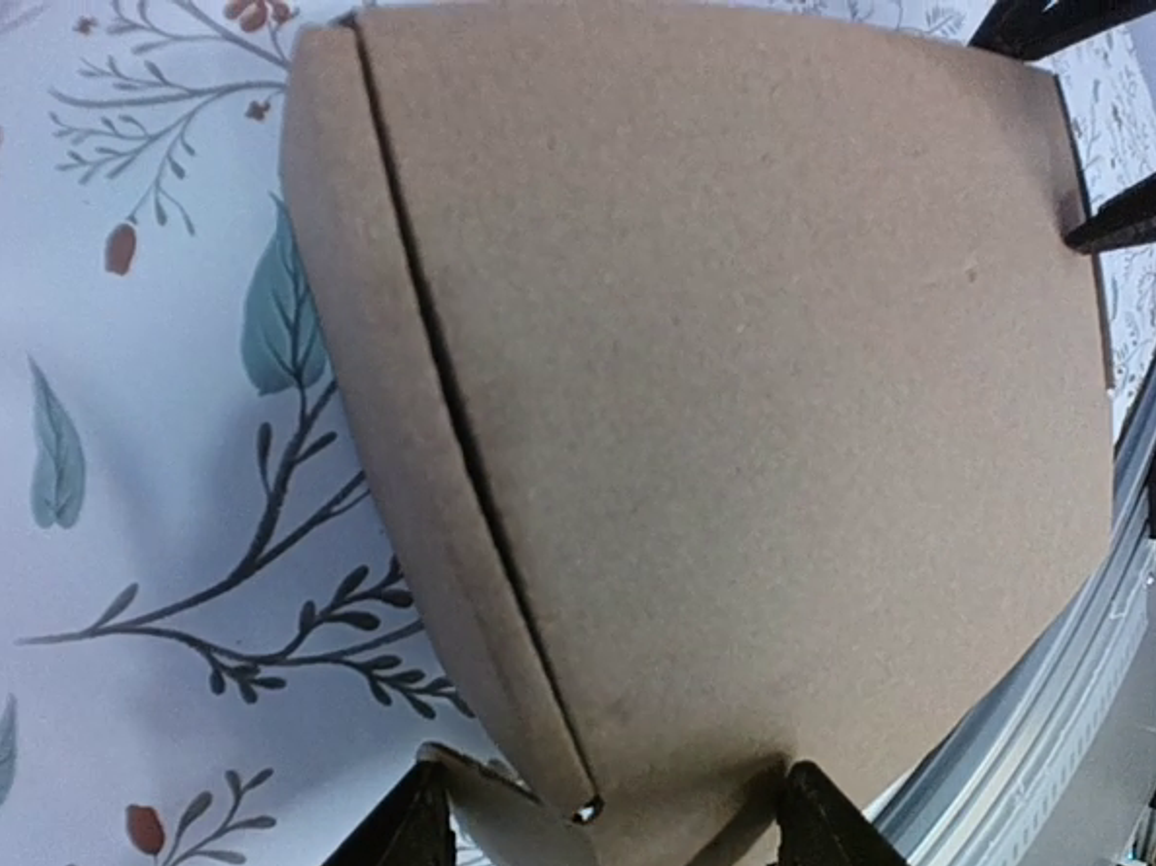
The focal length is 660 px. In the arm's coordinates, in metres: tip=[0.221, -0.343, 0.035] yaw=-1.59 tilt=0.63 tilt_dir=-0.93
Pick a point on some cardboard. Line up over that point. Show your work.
Cardboard: pixel (711, 312)
Where the gripper would land: (615, 799)
Error right in the image ≈ 0.004 m
Error up in the image ≈ 0.070 m
Image right, in the arm's axes = (cos(yaw), sin(yaw)) = (cos(-1.59), sin(-1.59)) = (-0.019, -1.000)
Image up, in the arm's axes = (-sin(yaw), cos(yaw)) = (1.000, -0.019)
Move = error right · image right + error up · image up = 0.004 · (-0.019, -1.000) + 0.070 · (1.000, -0.019) = (0.070, -0.005) m
New position = tip + move = (0.221, -0.343) + (0.070, -0.005) = (0.291, -0.348) m
Distance to move = √(0.070² + (-0.005)²) = 0.070 m
Lined up before the move (within 0.02 m)? 0.070 ≥ 0.02, so no
